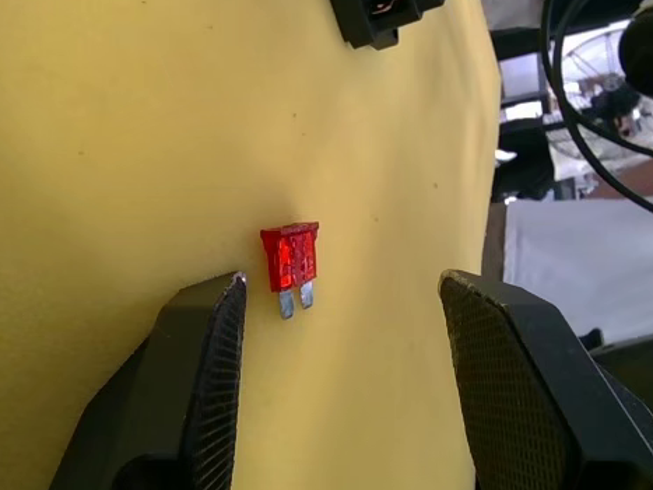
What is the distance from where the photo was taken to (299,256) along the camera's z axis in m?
0.118

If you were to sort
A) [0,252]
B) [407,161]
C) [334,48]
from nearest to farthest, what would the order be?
[0,252], [334,48], [407,161]

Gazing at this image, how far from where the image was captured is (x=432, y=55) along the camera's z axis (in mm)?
268

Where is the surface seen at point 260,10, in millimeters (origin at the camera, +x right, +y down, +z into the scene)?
(-15, -53, 124)

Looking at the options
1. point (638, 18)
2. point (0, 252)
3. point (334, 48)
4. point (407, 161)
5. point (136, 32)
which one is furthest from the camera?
point (638, 18)

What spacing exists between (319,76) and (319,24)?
0.017 meters

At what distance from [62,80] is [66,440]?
48mm

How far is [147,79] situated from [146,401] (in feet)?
0.171

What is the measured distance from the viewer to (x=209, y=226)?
0.319 feet

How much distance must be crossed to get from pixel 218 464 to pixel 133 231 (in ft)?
0.116

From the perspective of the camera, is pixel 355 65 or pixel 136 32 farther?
pixel 355 65

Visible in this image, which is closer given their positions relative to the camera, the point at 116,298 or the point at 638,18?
the point at 116,298

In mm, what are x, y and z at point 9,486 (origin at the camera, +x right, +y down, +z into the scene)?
(-38, 29, 62)

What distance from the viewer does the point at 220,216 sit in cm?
10.1

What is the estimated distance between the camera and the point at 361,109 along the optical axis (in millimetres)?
176

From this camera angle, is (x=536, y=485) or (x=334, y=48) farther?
(x=334, y=48)

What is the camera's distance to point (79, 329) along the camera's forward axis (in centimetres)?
7.0

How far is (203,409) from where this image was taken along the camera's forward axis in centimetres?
6.3

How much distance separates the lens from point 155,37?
90 mm

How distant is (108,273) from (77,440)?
0.89 inches

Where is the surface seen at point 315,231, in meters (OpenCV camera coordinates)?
(-0.003, -0.003, 0.125)

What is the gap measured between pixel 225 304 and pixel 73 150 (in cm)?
3.0

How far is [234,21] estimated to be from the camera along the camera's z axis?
11.2 centimetres
